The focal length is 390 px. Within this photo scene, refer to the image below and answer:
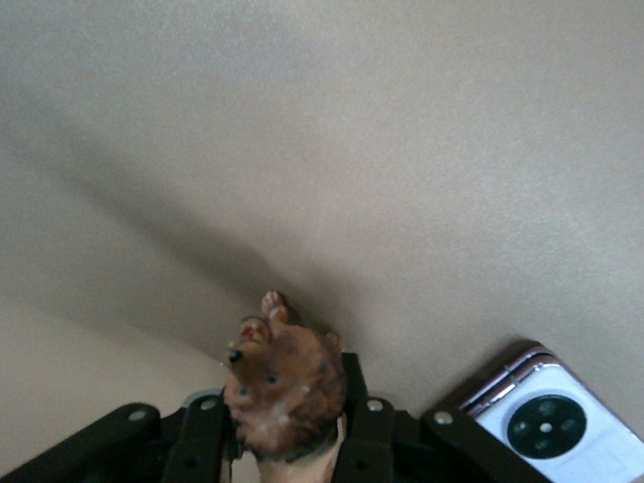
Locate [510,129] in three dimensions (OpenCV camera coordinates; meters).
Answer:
(0.066, -0.042, 0.138)

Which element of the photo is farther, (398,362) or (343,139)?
(398,362)

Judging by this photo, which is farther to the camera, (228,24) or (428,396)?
(428,396)

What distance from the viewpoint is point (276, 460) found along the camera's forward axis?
99 millimetres

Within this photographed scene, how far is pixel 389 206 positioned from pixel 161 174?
0.286 ft

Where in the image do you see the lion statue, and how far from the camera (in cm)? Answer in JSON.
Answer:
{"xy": [287, 386], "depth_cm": 10.0}

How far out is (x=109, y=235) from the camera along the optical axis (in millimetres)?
154

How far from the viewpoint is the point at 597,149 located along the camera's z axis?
5.48 inches

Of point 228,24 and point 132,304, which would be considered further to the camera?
point 132,304

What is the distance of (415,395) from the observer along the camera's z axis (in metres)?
0.171

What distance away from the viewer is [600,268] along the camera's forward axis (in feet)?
0.497

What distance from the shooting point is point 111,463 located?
9.6 centimetres

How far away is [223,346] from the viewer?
0.547 ft

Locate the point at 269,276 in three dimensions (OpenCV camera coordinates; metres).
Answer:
(-0.022, 0.012, 0.157)

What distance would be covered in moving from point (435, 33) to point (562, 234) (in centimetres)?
8.8

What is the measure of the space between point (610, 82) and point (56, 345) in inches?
9.46

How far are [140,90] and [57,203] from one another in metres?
0.056

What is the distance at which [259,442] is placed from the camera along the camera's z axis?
0.314 ft
